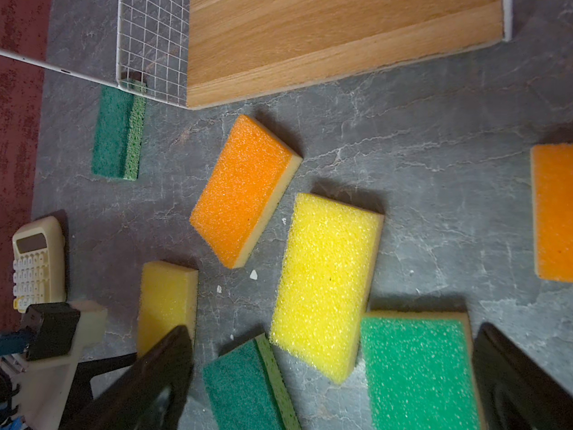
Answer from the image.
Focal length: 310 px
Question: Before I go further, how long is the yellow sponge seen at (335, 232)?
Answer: The estimate for the length of the yellow sponge seen at (335, 232) is 11.4 cm.

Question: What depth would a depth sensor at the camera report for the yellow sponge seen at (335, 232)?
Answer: The yellow sponge seen at (335, 232) lies at roughly 22.3 cm from the camera.

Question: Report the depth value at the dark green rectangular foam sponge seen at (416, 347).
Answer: The dark green rectangular foam sponge seen at (416, 347) has a depth from the camera of 19.3 cm.

